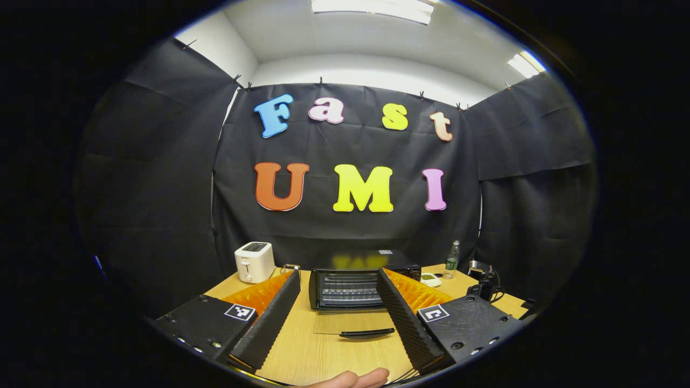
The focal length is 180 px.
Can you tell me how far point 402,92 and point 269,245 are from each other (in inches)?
54.64

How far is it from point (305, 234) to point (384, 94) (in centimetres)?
114.3

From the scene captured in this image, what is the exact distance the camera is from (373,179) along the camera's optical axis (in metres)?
0.905

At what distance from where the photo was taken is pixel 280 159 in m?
0.862

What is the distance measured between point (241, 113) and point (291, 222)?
2.745 ft

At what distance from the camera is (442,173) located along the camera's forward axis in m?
0.932

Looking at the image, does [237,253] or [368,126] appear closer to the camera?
[237,253]

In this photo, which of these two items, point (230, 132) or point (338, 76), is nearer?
point (230, 132)

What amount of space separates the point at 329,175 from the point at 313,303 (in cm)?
68.3

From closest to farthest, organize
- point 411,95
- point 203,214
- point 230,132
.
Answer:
point 203,214 < point 230,132 < point 411,95

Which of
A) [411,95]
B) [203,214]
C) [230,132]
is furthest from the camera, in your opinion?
[411,95]

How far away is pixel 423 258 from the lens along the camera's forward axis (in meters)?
0.880

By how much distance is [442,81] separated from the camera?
1.058 metres

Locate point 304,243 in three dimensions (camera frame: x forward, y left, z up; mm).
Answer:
(826, 195, -260)

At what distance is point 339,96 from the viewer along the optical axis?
0.936m

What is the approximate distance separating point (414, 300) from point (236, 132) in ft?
3.645

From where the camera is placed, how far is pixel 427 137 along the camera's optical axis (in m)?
0.969

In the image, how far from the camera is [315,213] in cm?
85.0

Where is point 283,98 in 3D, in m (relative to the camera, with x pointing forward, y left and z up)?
(0.880, 0.378, 0.722)

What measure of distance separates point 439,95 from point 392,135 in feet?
2.478

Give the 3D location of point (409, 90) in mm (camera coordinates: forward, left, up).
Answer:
(1023, -519, 949)

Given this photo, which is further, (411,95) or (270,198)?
(411,95)

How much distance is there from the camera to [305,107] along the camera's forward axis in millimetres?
898
